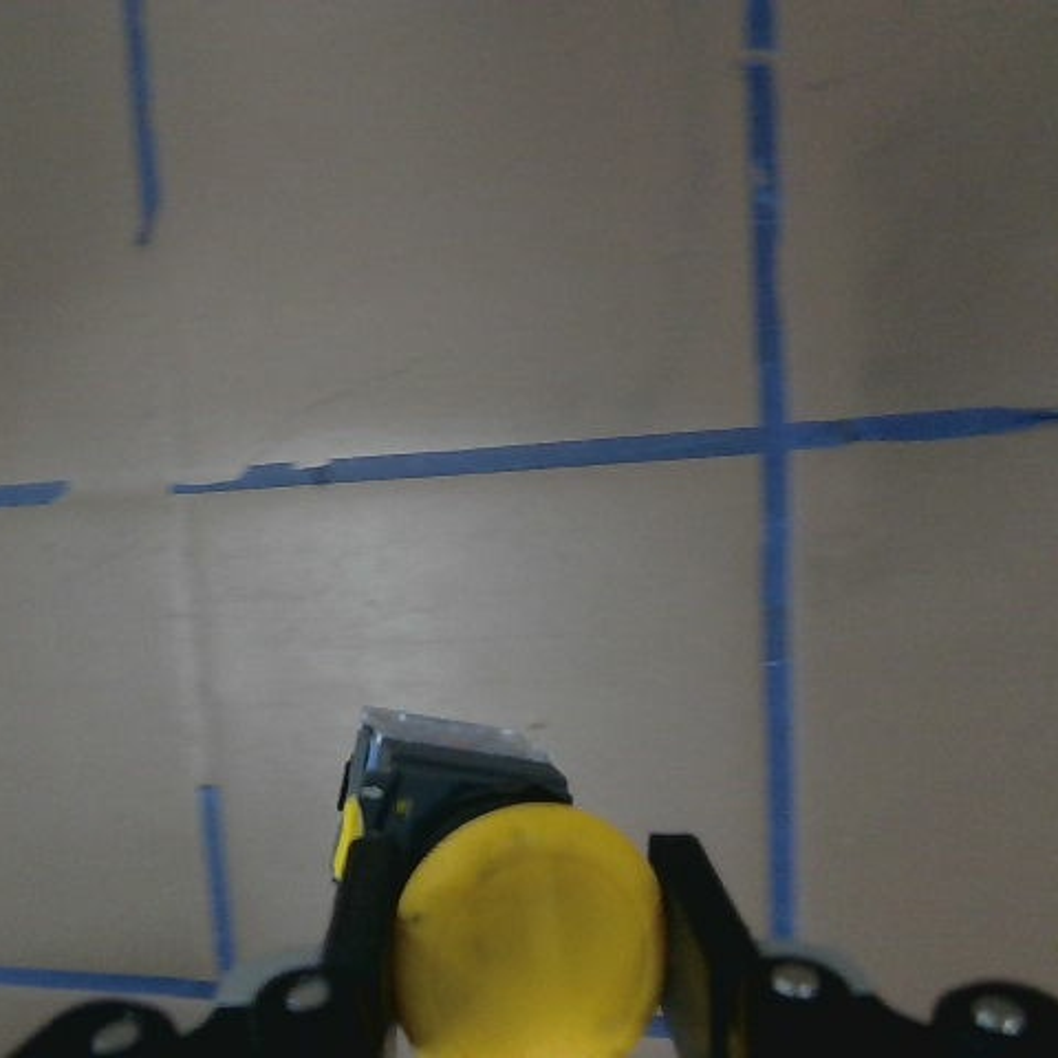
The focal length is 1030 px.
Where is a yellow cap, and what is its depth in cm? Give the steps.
Location: (532, 935)
Opposite edges: (397, 931), (662, 931)
Apparent size = 662 - 397 = 265 px
True size ~ 3.6 cm
Depth = focal length * true size / apparent size = 1030 * 3.6 / 265 = 14.0 cm
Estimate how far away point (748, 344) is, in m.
0.374
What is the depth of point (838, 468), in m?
0.372
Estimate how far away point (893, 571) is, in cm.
37.3
